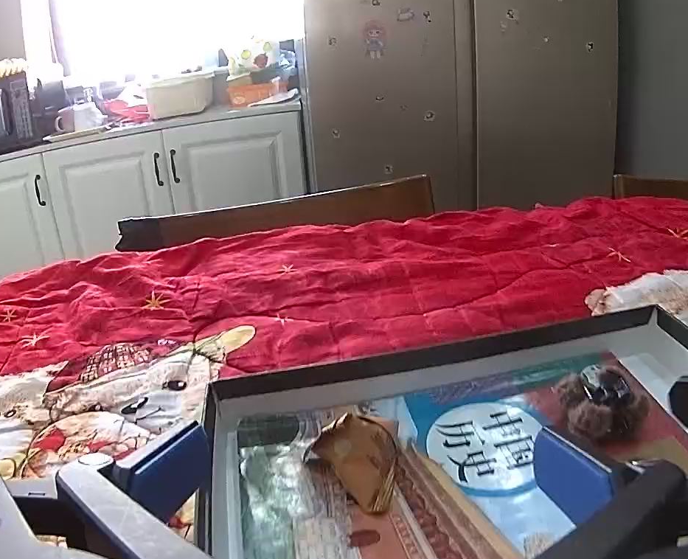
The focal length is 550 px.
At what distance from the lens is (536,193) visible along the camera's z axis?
151.3 cm

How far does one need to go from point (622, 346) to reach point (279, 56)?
174.4 cm

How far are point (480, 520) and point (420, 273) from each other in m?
0.297

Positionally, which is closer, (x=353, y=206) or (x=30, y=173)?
(x=353, y=206)

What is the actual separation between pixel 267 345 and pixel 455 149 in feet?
3.788

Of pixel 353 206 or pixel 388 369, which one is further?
pixel 353 206

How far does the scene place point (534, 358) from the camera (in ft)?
1.155

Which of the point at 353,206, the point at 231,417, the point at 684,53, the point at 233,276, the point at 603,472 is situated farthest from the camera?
the point at 684,53

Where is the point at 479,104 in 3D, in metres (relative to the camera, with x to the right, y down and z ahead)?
(0.362, -0.477, 1.405)

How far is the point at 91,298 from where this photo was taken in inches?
20.05

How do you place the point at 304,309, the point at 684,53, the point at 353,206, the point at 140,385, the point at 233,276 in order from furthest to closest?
the point at 684,53 → the point at 353,206 → the point at 233,276 → the point at 304,309 → the point at 140,385

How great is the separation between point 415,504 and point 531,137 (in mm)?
1387

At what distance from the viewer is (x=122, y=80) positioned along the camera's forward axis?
1.932 m

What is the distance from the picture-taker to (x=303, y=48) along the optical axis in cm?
130.8

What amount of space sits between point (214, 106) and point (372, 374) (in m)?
1.666

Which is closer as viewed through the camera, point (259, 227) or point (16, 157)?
point (259, 227)

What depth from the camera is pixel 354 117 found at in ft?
4.565

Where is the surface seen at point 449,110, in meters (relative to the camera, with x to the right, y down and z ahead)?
(0.278, -0.453, 1.405)

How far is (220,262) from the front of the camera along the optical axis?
57.6 centimetres

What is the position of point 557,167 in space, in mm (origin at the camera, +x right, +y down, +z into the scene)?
(616, -330, 1493)

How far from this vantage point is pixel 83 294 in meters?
0.519

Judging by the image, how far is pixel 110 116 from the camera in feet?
5.855

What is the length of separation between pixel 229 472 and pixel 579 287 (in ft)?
1.148
